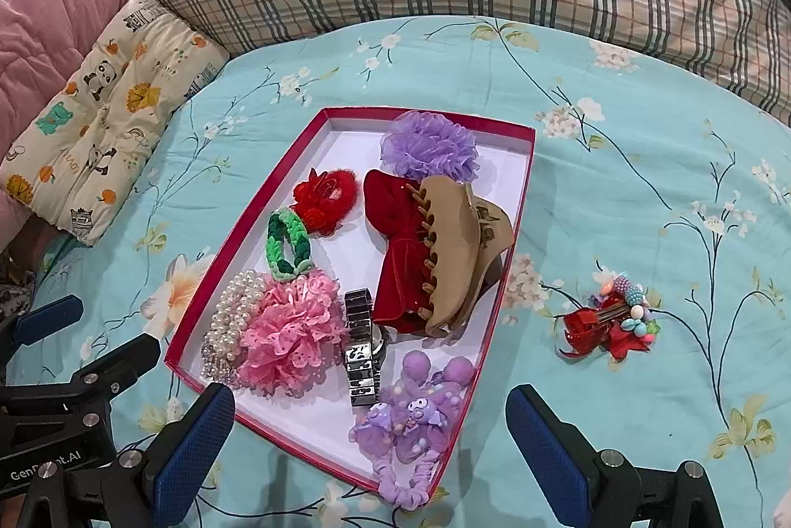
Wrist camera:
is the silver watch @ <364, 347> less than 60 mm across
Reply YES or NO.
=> YES
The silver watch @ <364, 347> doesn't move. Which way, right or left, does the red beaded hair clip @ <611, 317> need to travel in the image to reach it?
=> Left
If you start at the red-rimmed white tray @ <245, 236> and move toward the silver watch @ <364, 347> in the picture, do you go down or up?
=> Down
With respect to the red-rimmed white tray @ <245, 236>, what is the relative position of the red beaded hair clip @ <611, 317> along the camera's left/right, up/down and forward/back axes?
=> Right by 262 mm / down by 63 mm / back by 98 mm
